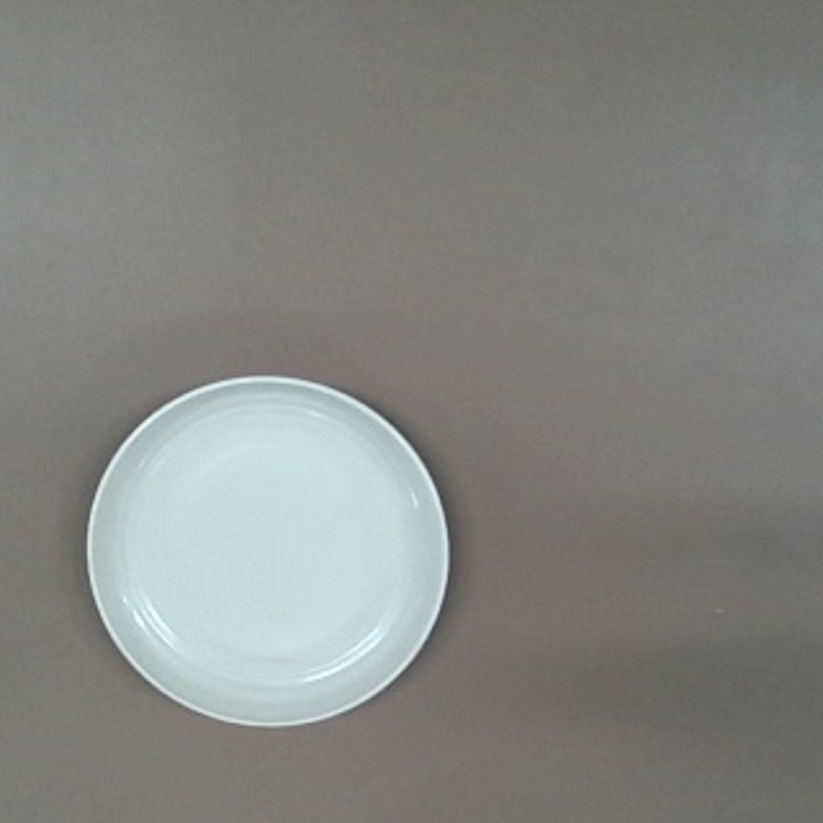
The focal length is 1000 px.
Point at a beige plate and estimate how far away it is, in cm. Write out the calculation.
Pixel: (271, 546)
Opposite edges: (88, 551), (448, 551)
Apparent size = 448 - 88 = 360 px
Actual size ≈ 20.0 cm
Depth = focal length · actual size / apparent size = 1000 · 20.0 / 360 = 55.6 cm
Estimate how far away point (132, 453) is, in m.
0.540
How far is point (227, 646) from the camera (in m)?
0.581
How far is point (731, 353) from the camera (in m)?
0.546
